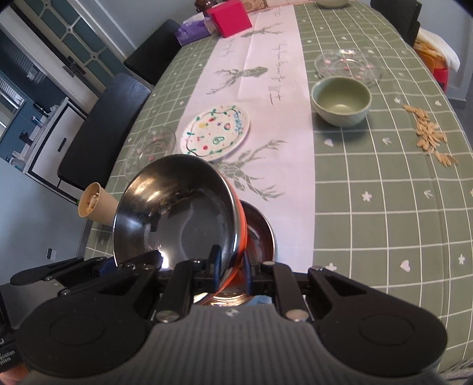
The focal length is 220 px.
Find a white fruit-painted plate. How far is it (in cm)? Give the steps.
Position in the image: (219, 128)
Edge pixels: (180, 150), (248, 116)
Apparent size = √((248 − 180)² + (150 − 116)²) = 76 px
Physical size ≈ 14.6 cm
Distance from the camera = focal length × physical size / apparent size = 220 × 14.6 / 76 = 42.3 cm
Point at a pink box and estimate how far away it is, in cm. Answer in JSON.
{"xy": [229, 16], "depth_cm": 57.0}
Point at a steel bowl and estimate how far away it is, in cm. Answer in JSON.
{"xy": [179, 207], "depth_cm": 19.2}
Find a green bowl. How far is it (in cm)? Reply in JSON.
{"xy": [342, 100], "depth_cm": 32.0}
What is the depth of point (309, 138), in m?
0.328
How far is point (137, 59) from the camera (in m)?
0.644
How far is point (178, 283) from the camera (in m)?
0.077
